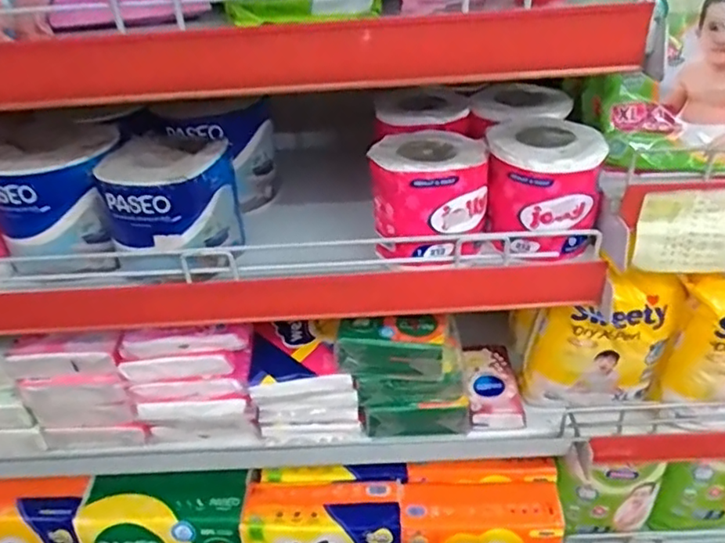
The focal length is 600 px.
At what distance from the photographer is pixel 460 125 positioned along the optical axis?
0.57 metres

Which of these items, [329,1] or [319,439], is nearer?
[329,1]

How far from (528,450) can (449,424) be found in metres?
0.09

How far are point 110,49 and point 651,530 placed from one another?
76.8cm

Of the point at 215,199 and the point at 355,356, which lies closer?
the point at 215,199

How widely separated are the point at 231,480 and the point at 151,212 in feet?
1.22

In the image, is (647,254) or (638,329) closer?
(647,254)

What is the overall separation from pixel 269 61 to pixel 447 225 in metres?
0.18

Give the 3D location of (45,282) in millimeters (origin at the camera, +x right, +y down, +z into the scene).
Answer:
(-265, 9, 503)

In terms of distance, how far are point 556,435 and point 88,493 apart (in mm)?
518

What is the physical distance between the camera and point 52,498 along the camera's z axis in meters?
0.69

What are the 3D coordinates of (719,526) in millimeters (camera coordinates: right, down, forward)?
(436, 311, 735)

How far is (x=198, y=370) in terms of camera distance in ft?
1.89

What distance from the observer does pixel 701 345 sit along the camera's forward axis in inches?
21.19

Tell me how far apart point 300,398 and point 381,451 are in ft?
0.35

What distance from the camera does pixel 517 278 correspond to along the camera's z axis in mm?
505

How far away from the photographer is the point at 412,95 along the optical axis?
1.959 feet

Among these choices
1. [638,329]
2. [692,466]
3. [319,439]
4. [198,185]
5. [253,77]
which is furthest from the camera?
[692,466]

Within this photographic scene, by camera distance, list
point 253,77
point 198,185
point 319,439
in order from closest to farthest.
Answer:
point 253,77 < point 198,185 < point 319,439

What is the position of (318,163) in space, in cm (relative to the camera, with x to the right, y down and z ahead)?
(-5.3, -12.8, 71.8)

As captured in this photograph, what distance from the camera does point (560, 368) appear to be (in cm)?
58.5

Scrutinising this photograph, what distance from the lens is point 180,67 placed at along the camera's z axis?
1.306ft

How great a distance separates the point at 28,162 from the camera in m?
0.47
